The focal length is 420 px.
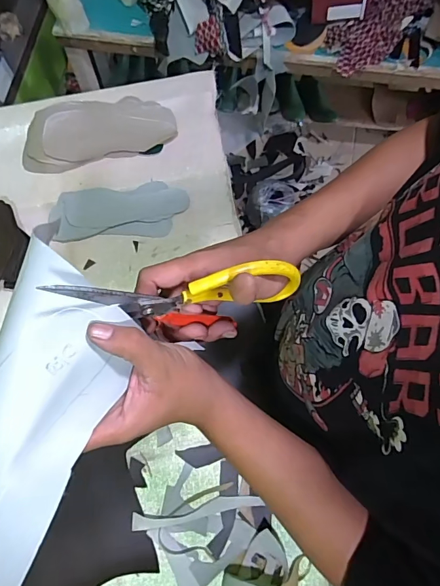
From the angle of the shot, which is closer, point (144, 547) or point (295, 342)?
point (295, 342)

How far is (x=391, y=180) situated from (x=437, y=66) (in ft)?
2.911

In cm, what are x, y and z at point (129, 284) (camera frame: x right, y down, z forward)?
(-17.4, -1.6, 81.1)

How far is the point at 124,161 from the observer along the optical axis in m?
0.862

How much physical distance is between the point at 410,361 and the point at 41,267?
258mm

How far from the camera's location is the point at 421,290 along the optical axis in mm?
290

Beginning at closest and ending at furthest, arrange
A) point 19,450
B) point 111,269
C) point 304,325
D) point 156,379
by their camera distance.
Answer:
point 19,450
point 156,379
point 304,325
point 111,269

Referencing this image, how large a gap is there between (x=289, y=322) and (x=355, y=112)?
4.399 ft

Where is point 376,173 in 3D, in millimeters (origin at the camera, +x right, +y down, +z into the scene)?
(153, -116, 411)

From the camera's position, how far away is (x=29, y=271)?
290 millimetres

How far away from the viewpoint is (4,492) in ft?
0.864

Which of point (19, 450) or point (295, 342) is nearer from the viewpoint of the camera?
point (19, 450)

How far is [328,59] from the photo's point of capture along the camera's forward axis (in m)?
1.059

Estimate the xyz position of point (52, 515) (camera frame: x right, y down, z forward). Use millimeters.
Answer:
(-108, 143, 271)

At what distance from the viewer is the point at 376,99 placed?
4.695 feet

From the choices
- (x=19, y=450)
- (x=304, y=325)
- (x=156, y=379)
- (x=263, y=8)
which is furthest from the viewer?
(x=263, y=8)

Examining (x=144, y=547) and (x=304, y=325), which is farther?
(x=144, y=547)

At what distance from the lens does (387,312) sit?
0.320 metres

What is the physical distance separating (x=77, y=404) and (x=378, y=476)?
22.0 centimetres

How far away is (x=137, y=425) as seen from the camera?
0.309m

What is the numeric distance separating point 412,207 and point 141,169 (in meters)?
0.656

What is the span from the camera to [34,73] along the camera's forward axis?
5.104ft

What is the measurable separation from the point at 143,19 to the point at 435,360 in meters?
1.150
